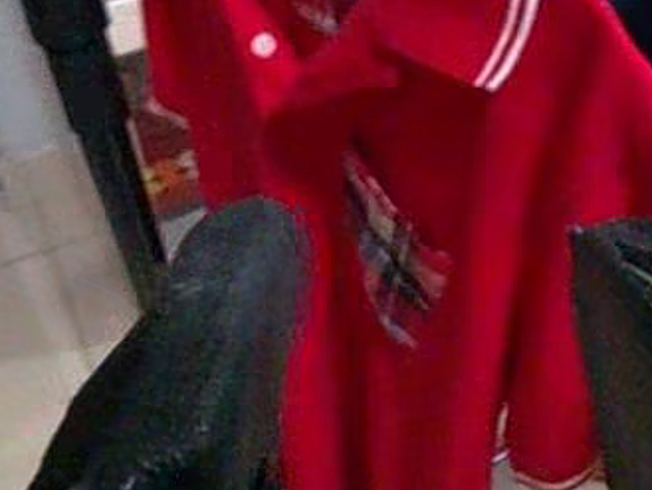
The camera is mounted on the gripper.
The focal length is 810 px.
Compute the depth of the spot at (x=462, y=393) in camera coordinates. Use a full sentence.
The distance between the lens and the spot at (x=462, y=393) is 40.1 centimetres.
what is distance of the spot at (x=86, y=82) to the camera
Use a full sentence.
The image puts the spot at (x=86, y=82) at a depth of 34.0 centimetres.
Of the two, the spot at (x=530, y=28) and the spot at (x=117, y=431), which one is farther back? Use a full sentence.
Measured from the camera, the farther of the spot at (x=530, y=28) and the spot at (x=117, y=431) is the spot at (x=530, y=28).
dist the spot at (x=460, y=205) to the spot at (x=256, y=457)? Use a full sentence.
The direct distance between the spot at (x=460, y=205) and the spot at (x=256, y=457) works out to 27.0 centimetres.
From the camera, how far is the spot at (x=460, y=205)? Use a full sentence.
From the lens, the spot at (x=460, y=205) is about 33.7 centimetres away.
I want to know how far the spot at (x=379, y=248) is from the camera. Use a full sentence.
The spot at (x=379, y=248) lies at roughly 40.6 centimetres from the camera.
